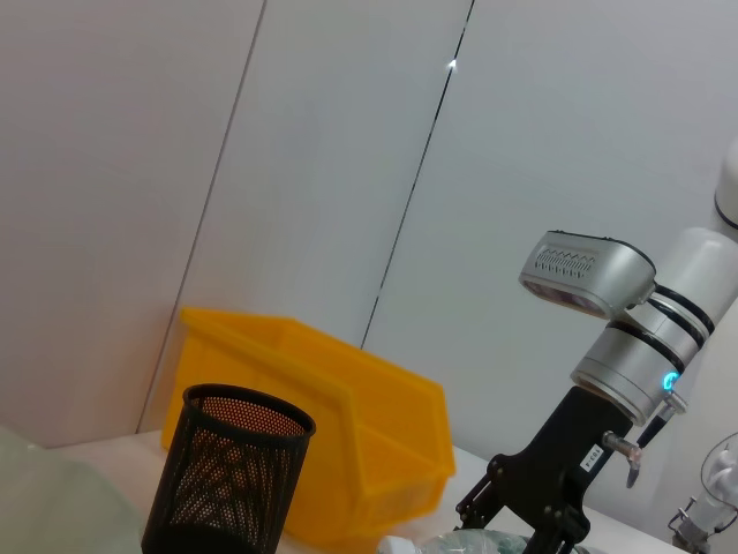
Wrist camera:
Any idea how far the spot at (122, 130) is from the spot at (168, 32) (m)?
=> roughly 0.079 m
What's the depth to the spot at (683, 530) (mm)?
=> Somewhere near 1886 mm.
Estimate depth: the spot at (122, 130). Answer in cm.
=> Looks like 50.3 cm.
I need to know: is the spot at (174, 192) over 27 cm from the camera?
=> yep
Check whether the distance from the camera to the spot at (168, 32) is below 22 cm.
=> nope
